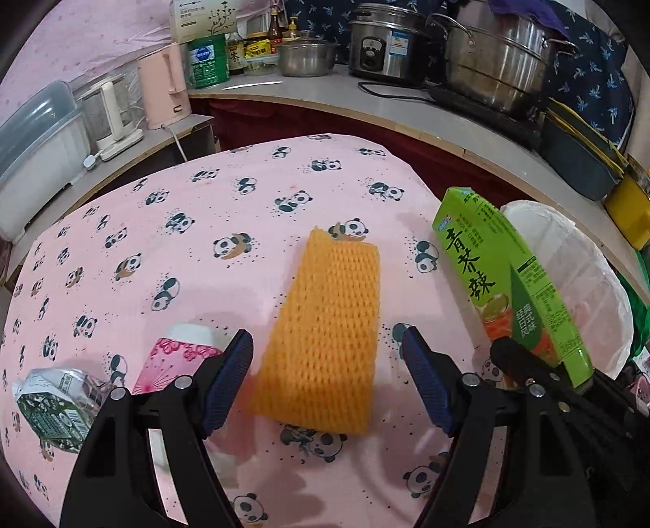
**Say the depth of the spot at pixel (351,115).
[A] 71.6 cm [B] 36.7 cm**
B

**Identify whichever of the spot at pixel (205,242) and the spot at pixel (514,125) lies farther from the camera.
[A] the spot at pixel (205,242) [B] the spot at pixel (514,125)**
B

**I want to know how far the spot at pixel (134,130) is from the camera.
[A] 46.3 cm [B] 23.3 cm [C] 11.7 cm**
A

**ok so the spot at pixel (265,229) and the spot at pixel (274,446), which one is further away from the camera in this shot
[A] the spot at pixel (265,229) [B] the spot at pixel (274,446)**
A

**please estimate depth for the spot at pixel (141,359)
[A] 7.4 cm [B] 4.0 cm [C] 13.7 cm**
C

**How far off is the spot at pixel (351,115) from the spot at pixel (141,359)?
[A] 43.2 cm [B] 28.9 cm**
A

